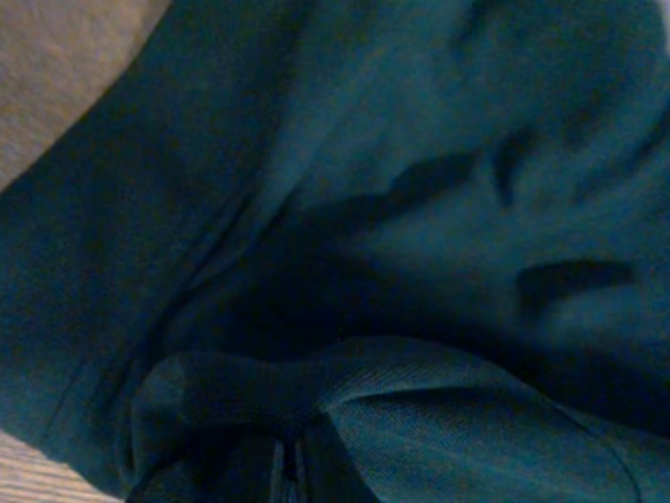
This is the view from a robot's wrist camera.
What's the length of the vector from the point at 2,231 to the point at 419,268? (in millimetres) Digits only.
159
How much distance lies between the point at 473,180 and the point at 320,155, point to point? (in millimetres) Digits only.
74
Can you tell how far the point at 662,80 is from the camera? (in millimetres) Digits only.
260
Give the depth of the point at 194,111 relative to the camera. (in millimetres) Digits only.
165
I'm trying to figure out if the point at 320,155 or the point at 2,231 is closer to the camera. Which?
point at 2,231
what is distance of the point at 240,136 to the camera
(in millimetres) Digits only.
171
